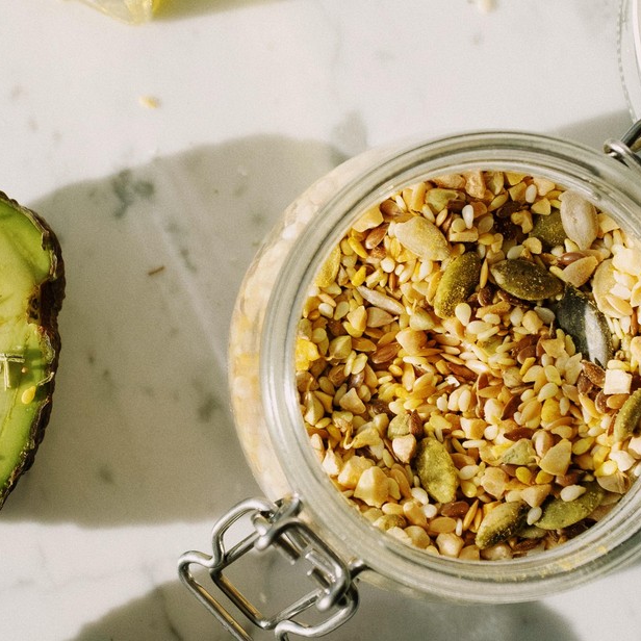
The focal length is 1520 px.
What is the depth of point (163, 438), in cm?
32.2
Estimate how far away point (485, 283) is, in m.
0.30
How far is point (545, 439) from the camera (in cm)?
29.3
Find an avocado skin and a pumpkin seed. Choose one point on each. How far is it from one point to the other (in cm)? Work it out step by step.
Avocado skin: at (36, 431), depth ≈ 28.6 cm
Pumpkin seed: at (526, 280), depth ≈ 29.2 cm
Difference in the image plane ≈ 9.8 cm
Depth difference = 29.2 - 28.6 = 0.6 cm
Total distance = √(difference in the image plane² + depth difference²) = √(9.8² + 0.6²) = 9.8 cm
